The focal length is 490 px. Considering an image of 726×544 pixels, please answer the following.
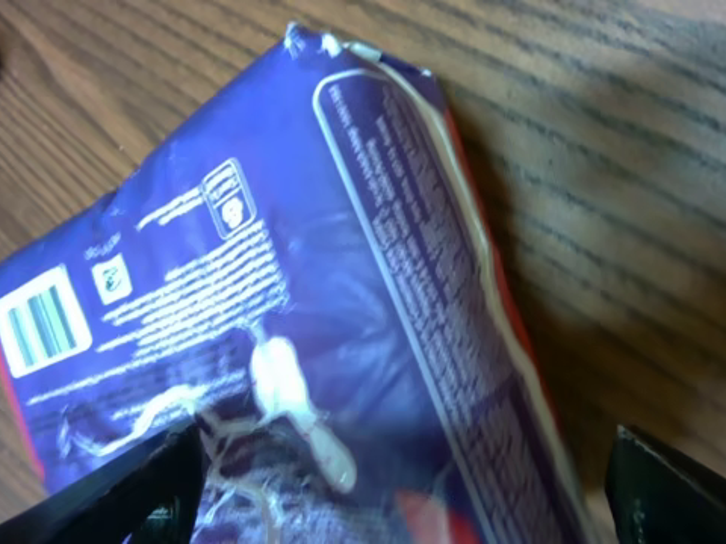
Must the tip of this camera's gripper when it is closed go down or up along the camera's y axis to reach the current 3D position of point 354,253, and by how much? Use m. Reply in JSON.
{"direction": "up", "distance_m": 0.037}

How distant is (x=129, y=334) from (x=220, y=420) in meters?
0.03

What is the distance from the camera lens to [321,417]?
88mm

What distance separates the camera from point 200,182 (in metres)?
0.09

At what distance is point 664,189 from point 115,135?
167 millimetres

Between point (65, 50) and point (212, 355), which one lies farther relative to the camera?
point (65, 50)

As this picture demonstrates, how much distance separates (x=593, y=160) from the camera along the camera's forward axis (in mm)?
106

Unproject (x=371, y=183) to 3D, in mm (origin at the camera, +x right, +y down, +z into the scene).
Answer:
(2, -14, 80)

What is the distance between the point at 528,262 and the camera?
11.6cm

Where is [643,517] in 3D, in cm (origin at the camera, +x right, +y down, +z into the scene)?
(4.7, 4.1, 7.8)

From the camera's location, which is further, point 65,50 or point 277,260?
point 65,50

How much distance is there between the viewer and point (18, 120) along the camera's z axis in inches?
7.64

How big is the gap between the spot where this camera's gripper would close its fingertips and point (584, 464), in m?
0.06

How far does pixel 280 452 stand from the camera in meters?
0.09

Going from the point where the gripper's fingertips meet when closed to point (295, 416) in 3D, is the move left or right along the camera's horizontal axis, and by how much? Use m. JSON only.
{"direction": "left", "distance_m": 0.019}

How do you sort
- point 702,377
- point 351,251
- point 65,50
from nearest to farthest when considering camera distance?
point 351,251 < point 702,377 < point 65,50

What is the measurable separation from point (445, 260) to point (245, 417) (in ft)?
0.16

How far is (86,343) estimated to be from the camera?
0.354ft

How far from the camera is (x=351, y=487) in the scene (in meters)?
0.09

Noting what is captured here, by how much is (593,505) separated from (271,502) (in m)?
0.08

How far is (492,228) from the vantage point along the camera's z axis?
0.390 feet

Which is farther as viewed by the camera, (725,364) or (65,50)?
(65,50)

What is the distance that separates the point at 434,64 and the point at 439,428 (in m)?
0.09

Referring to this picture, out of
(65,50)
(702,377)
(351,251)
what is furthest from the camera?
(65,50)

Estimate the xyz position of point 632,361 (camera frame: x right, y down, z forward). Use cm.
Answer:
(6.3, 2.1, 10.9)

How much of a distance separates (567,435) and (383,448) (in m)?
0.06

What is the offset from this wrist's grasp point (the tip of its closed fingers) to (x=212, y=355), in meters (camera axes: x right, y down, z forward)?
(-0.036, -0.019, 0.000)
